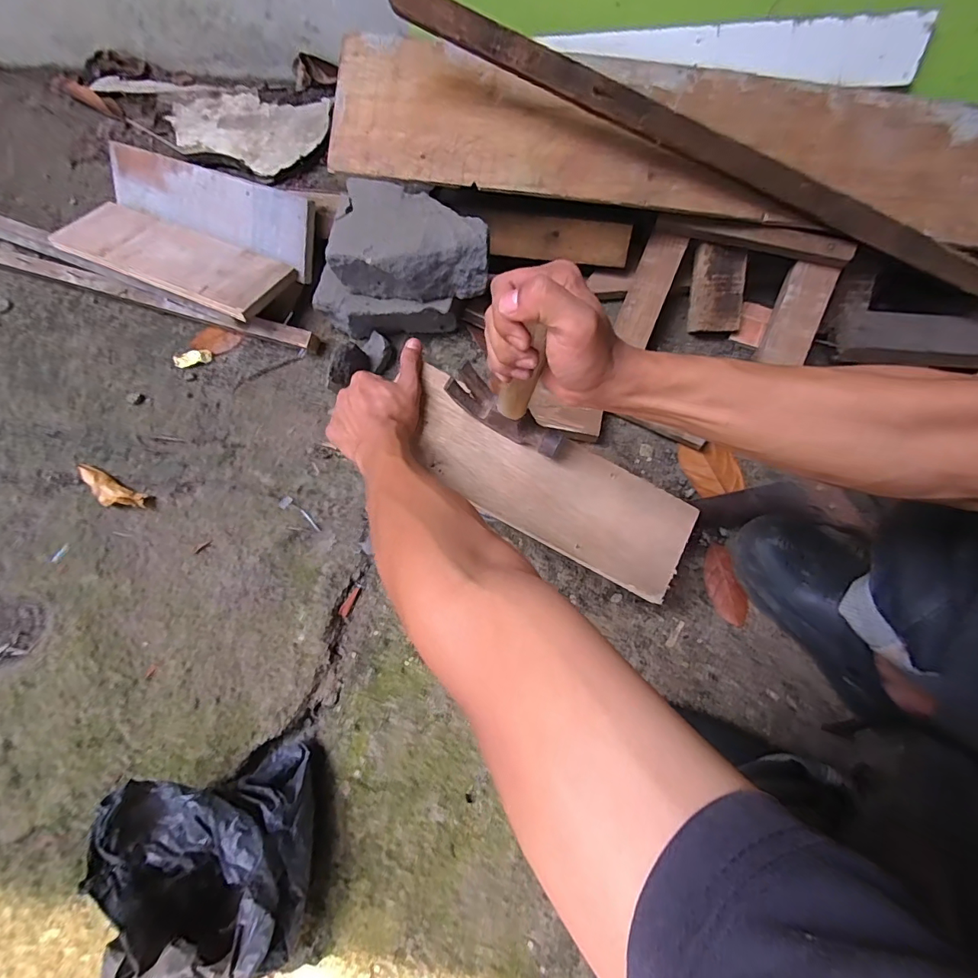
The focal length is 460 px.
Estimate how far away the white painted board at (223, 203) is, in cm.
68.8
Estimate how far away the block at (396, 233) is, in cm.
60.5
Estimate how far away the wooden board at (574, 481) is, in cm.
49.1
